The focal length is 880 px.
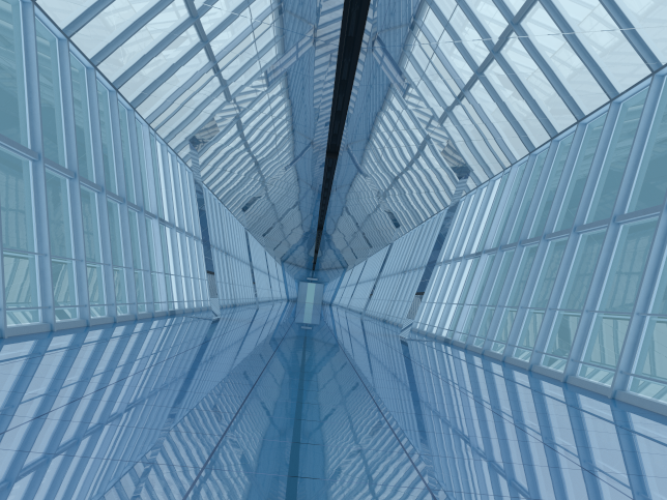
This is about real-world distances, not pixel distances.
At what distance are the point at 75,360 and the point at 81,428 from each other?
3822mm

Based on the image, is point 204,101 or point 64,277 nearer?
point 204,101

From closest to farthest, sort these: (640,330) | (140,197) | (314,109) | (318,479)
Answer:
(318,479)
(640,330)
(314,109)
(140,197)

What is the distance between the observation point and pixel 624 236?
2914 cm

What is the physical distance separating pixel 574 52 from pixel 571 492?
777 centimetres

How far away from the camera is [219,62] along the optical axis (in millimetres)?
13034

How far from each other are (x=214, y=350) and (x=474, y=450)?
677 centimetres

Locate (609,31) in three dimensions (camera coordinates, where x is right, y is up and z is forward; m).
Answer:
(3.37, 2.57, 10.32)

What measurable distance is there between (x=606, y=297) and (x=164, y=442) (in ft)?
81.9

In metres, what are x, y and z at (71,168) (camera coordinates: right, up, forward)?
(-4.23, 1.33, 14.70)

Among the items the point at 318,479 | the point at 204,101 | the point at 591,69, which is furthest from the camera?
the point at 204,101

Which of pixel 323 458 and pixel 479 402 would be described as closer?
pixel 323 458

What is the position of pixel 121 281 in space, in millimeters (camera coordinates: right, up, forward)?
(-6870, -847, 30554)

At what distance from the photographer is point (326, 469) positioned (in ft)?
15.2

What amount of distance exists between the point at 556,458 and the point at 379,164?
1508cm

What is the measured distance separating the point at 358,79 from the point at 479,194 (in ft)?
40.0

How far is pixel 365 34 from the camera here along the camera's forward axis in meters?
9.58

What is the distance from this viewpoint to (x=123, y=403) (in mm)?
6251

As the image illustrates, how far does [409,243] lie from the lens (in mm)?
42506

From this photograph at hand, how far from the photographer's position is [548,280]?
29584 mm

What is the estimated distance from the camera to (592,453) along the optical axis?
6.06 m

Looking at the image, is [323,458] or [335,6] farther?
[335,6]

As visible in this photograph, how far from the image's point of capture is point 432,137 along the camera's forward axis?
56.6 ft
